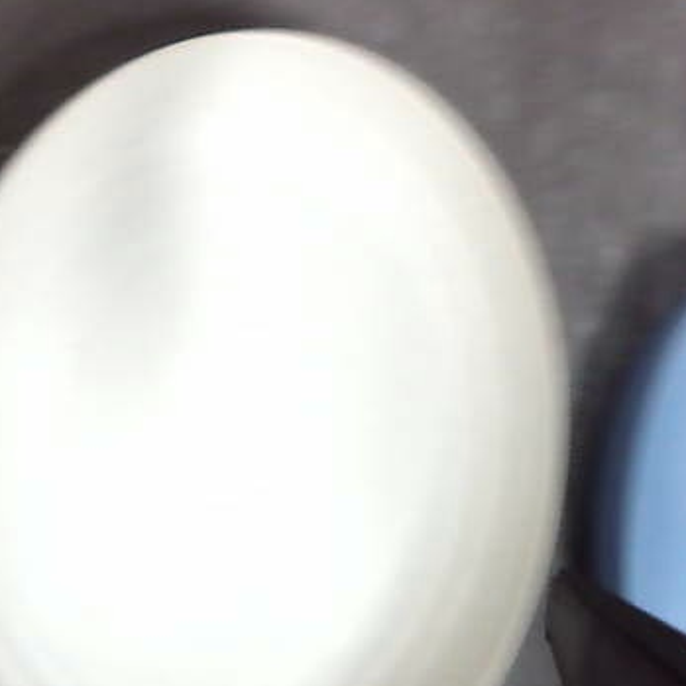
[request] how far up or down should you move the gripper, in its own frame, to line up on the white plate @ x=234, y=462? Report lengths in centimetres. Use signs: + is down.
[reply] 3.1
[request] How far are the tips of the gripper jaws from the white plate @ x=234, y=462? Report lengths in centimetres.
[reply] 11.3
